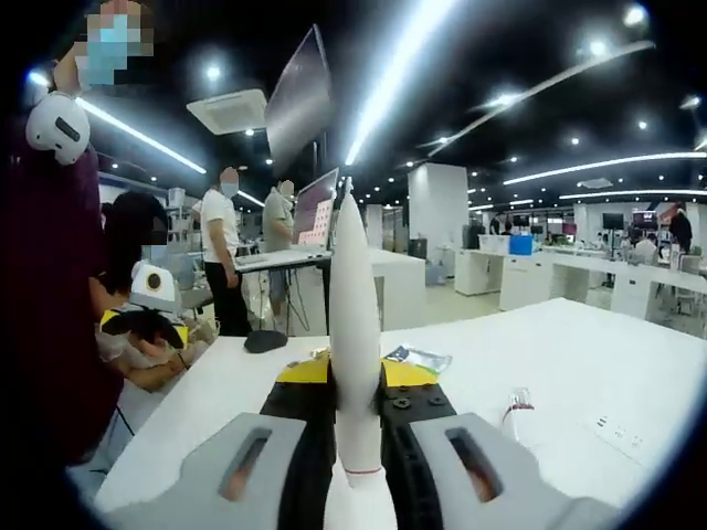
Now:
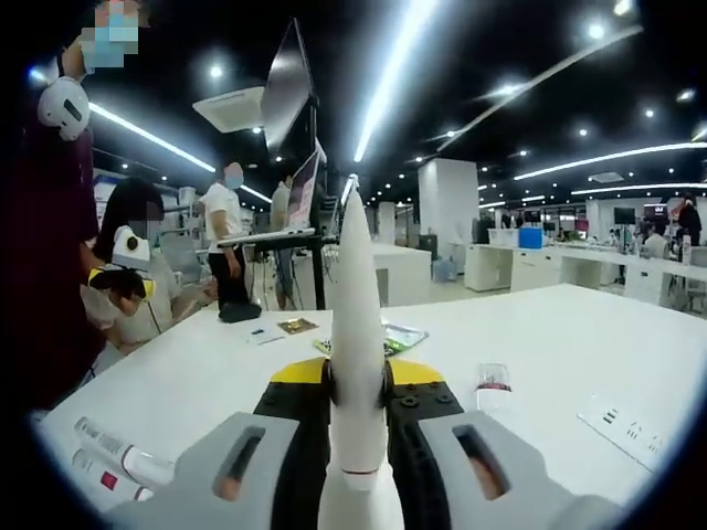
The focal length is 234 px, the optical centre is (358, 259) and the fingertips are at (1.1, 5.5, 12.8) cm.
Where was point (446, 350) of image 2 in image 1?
[462, 373]
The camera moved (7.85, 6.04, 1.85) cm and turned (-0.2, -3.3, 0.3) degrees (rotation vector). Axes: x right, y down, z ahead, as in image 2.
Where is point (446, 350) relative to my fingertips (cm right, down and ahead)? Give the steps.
Same point in image 1: (462, 373)
Lens distortion: too large to triangulate
Depth by eye ≈ 30.5 cm
Right of the camera ≈ 12.9 cm
Down from the camera ≈ 13.3 cm
From the fingertips = (right, down, depth) - fingertips = (12.9, 13.3, 30.5) - (1.1, 5.5, 12.8) = (11.8, 7.8, 17.7) cm
Is that point where the fingertips would close? no
